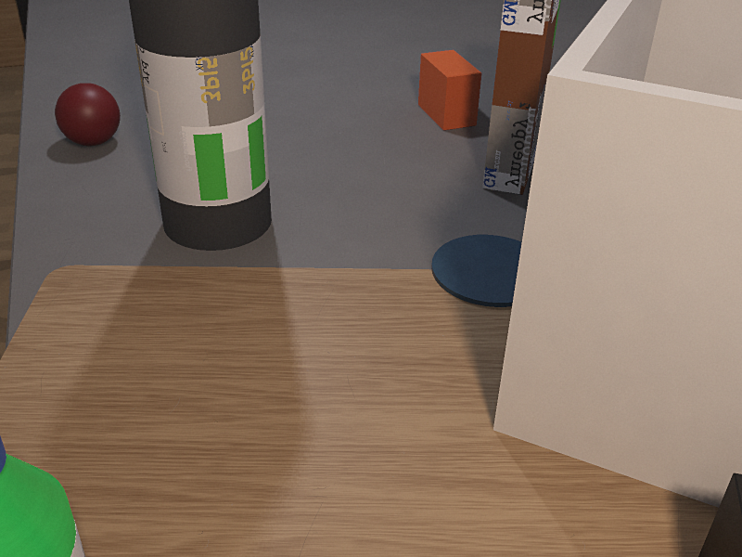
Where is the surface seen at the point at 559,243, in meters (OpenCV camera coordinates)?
(0.092, -0.017, 0.394)

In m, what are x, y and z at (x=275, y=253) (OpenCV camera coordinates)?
(-0.075, -0.019, 0.629)

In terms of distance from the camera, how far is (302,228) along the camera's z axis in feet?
2.164

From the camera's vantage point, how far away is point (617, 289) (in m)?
0.394

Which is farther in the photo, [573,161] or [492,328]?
[492,328]

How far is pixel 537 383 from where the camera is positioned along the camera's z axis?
0.447 metres

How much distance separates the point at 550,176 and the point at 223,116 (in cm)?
27.7

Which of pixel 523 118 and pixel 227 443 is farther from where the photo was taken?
pixel 523 118

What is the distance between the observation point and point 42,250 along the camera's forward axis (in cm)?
62.7

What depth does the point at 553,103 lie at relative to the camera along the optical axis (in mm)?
358

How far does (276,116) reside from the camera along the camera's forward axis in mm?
834

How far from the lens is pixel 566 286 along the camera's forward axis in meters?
0.406

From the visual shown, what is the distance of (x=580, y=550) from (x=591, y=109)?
222 millimetres

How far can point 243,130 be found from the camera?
58.6 centimetres

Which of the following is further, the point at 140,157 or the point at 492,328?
the point at 140,157

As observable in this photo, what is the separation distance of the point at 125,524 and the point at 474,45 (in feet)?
2.530

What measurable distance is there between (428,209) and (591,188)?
32.2 centimetres
